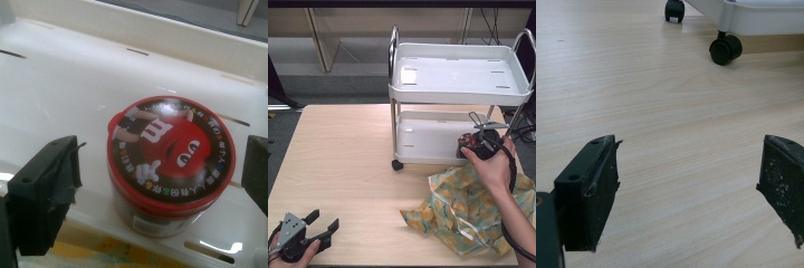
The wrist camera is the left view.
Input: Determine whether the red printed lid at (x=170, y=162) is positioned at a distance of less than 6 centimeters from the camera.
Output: Nope.
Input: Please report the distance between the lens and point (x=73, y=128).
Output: 21.7 centimeters.
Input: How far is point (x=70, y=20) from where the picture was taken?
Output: 27.9 centimeters.
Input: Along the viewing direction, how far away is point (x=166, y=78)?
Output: 25.2 centimeters.
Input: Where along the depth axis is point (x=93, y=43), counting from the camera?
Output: 27.5 centimeters.
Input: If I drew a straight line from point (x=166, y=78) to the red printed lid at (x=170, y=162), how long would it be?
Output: 15.5 centimeters.
